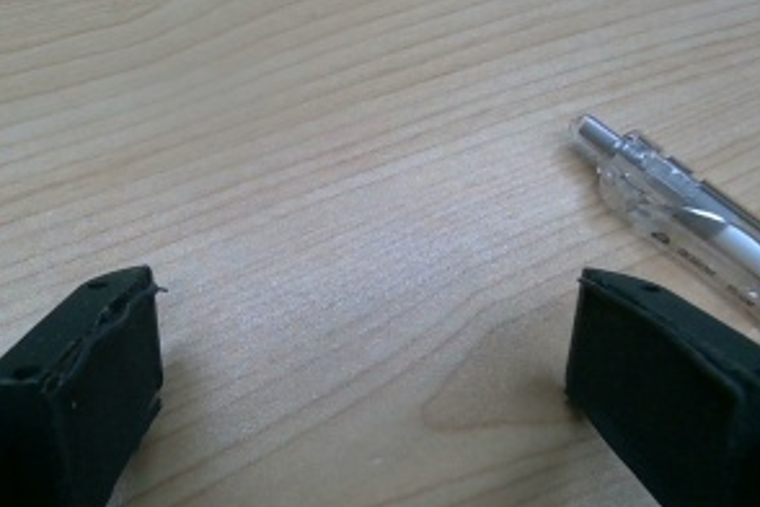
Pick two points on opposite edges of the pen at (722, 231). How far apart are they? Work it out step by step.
Actual span ≈ 1.5 cm
Edges: (696, 270), (740, 207)
Span in pixels = sqrt((740 - 696)^2 + (270 - 207)^2) = 77 px
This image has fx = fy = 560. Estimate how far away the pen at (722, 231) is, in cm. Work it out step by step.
Depth = focal length * actual span / span in pixels = 560 * 1.5 / 77 = 10.9 cm
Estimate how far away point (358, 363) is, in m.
0.107
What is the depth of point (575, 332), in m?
0.090
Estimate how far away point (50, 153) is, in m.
0.129
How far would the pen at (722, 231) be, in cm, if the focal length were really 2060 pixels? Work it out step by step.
Depth = focal length * actual span / span in pixels = 2060 * 1.5 / 77 = 40.1 cm
